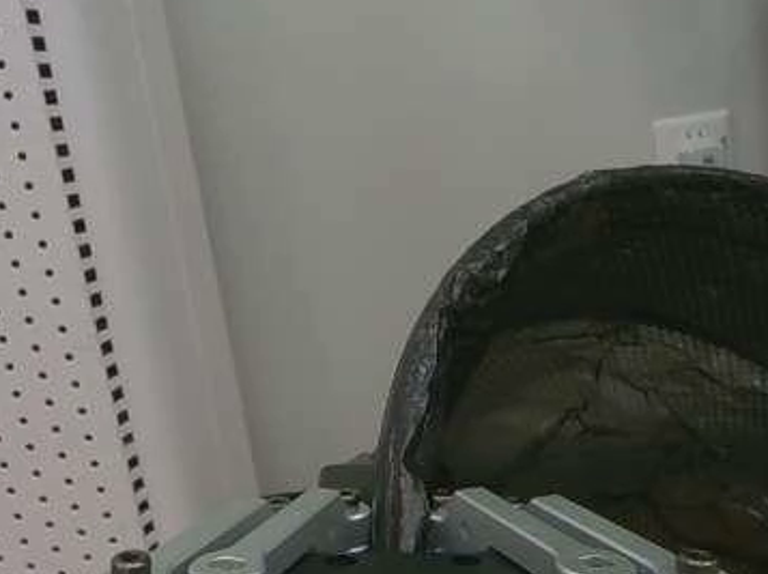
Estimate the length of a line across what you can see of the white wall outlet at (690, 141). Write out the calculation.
Physical size ≈ 8.1 cm
Edge pixels: (654, 145), (729, 138)
Apparent size = √((729 - 654)² + (145 - 138)²) = 75 px
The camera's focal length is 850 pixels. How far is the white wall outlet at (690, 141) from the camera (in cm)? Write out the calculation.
Depth = focal length · physical size / apparent size = 850 · 8.1 / 75 = 91.8 cm
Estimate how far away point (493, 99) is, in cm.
93.5
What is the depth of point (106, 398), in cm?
47.2
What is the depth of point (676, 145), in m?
0.931
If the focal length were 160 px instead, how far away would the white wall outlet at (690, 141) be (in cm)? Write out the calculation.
Depth = focal length · physical size / apparent size = 160 · 8.1 / 75 = 17.3 cm
